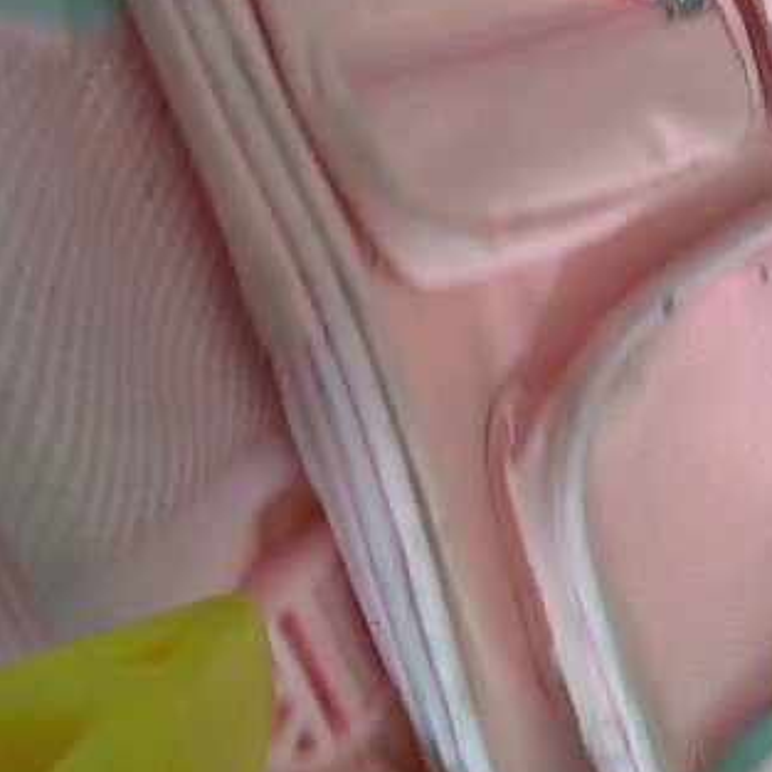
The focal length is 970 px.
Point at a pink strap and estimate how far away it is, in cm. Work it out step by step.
Position in the image: (336, 691)
Opposite edges: (305, 533), (335, 760)
Span in the image = √((335 - 305)² + (760 - 533)²) = 229 px
Real span ≈ 3.6 cm
Distance = focal length × real span / span in the image = 970 × 3.6 / 229 = 15.2 cm
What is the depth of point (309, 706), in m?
0.147
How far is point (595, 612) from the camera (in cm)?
16.7
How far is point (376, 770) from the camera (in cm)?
15.5
